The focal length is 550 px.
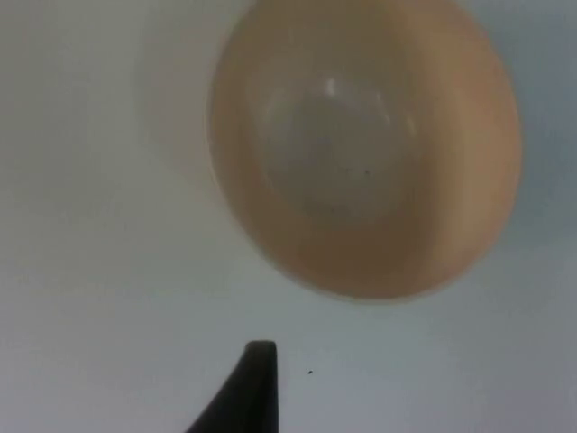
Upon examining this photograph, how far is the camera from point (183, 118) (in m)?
0.283

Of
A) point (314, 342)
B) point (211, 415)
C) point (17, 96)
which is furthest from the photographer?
point (314, 342)

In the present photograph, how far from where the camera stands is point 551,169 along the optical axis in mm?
347

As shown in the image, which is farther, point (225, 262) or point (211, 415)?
point (225, 262)

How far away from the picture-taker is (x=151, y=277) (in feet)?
0.904

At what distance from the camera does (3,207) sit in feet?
0.846

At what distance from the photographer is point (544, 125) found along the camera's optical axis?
34.7 centimetres

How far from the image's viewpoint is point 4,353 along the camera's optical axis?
0.256 m

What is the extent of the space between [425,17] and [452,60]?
2.6 centimetres

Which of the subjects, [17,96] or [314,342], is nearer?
[17,96]

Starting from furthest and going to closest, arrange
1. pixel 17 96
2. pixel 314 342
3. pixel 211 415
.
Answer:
pixel 314 342, pixel 17 96, pixel 211 415

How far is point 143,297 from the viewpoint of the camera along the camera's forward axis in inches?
10.79

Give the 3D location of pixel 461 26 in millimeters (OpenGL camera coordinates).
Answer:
(80, 94, -264)

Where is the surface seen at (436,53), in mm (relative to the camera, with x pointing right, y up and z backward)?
(73, 88, -282)

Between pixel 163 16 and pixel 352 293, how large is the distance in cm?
16.9

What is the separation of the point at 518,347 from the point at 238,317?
0.173 meters

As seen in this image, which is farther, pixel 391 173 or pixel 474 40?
pixel 391 173

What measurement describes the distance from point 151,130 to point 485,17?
0.212 meters

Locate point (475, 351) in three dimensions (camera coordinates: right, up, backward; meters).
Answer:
(0.108, -0.073, -0.327)

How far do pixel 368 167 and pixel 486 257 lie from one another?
9.2cm

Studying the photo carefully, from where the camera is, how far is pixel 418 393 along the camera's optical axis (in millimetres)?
316

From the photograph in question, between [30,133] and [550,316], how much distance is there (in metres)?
0.309

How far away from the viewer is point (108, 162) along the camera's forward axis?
27.2 cm
